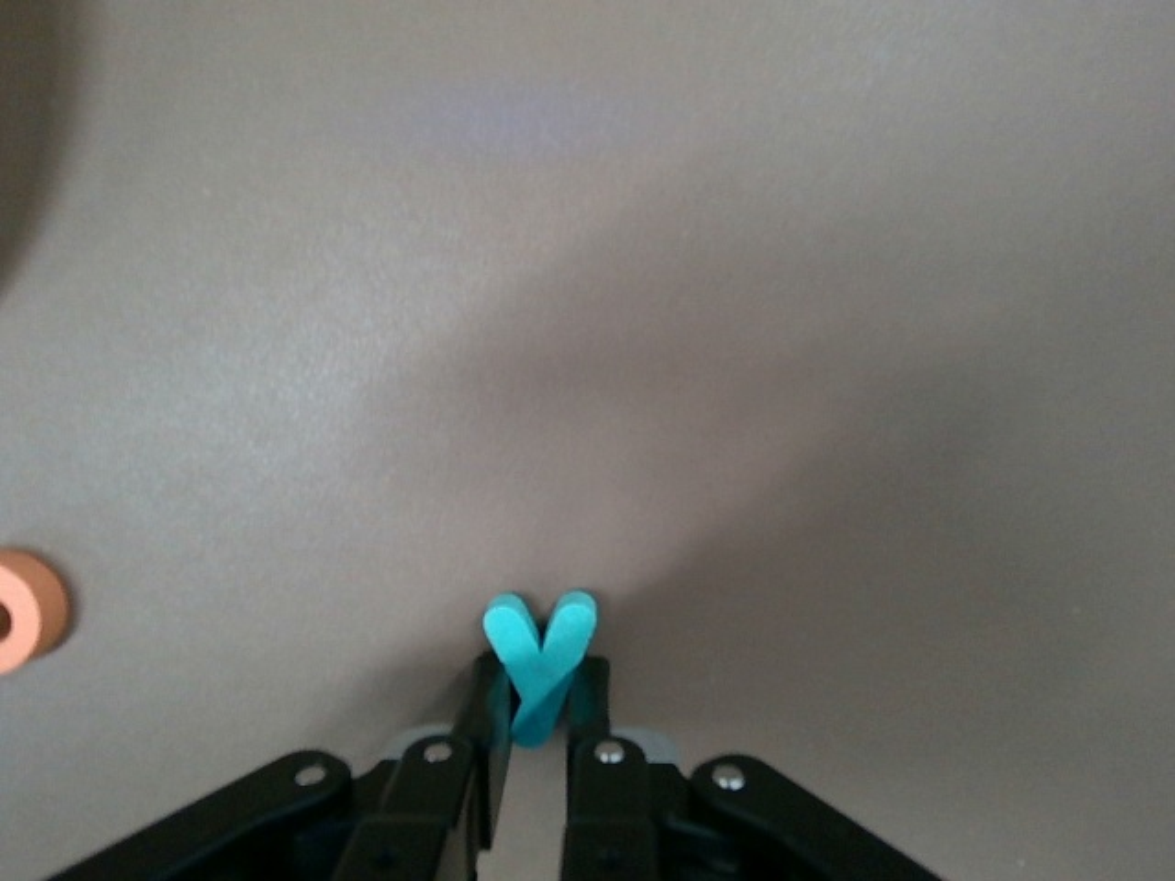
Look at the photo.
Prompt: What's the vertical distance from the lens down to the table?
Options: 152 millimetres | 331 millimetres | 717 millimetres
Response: 152 millimetres

